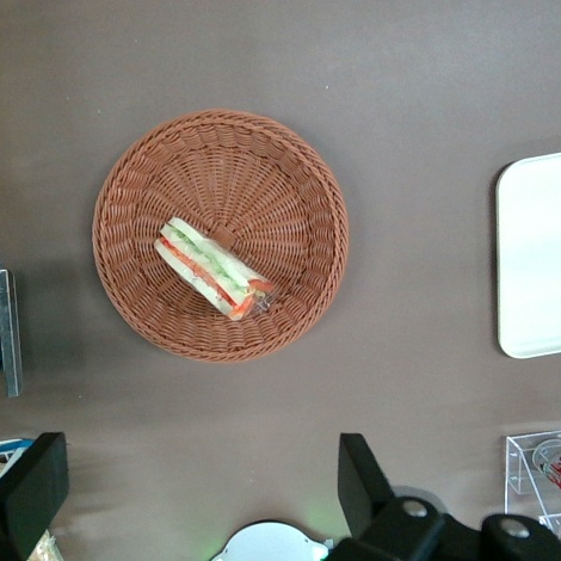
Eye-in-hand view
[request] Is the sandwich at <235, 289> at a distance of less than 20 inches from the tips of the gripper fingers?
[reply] Yes
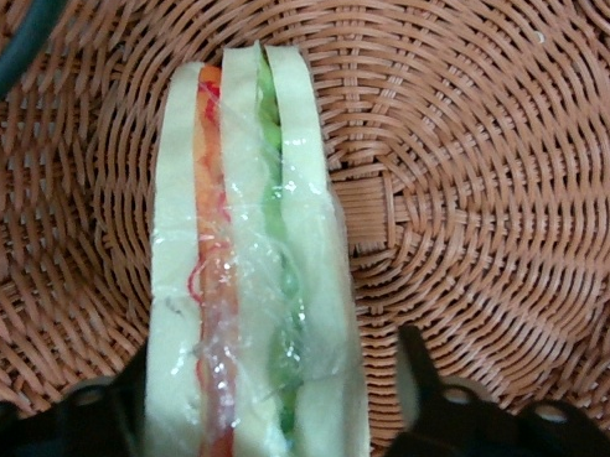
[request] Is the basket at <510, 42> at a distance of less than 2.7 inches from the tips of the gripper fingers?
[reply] No
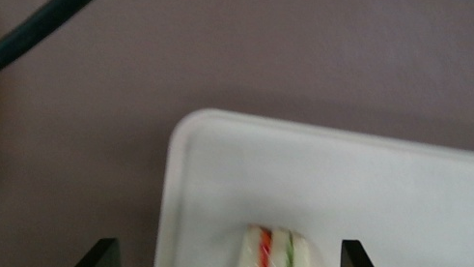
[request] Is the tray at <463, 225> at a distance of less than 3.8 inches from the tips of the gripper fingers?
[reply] No
